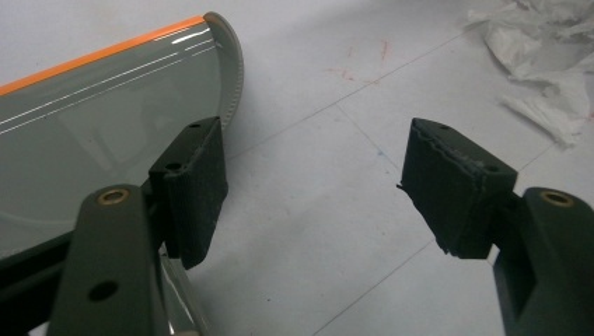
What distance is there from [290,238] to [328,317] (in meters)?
0.04

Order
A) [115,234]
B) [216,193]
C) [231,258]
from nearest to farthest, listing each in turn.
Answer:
1. [115,234]
2. [216,193]
3. [231,258]

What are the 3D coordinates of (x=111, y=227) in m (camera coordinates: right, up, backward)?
(-0.039, -0.013, -0.064)

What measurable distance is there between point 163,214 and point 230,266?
0.07 m

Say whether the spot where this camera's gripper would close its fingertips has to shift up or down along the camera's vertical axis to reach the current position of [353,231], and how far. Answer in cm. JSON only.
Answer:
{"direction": "down", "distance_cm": 3.5}

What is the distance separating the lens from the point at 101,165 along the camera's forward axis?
163mm

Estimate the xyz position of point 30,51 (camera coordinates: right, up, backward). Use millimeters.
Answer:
(-186, 82, -210)

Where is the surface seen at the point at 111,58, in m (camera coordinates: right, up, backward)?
(-0.125, 0.074, -0.203)

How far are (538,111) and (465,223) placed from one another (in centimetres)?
14.7

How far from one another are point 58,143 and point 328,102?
0.16 m

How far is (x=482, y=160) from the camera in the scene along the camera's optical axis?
0.256 ft

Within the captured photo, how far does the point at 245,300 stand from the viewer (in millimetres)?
128

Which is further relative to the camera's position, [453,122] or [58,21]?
[58,21]

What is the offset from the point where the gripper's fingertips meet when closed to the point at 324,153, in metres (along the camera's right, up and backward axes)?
(0.010, 0.003, -0.058)

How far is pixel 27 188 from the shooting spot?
0.16m

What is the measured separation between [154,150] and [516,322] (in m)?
0.17

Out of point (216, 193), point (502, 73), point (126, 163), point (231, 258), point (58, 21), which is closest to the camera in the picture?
point (216, 193)

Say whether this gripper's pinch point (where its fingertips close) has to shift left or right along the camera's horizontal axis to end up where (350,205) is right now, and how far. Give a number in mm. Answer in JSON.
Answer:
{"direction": "right", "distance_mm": 22}

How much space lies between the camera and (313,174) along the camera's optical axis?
15.9cm

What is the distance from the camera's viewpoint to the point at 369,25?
0.727ft

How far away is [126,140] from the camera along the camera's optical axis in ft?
0.56

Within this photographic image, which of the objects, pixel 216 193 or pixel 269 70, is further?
pixel 269 70

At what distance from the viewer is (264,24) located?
0.22 meters

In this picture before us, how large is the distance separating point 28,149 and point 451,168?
0.21 m

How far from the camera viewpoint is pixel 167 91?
7.42 inches

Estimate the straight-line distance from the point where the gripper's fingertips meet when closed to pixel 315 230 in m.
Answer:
0.05
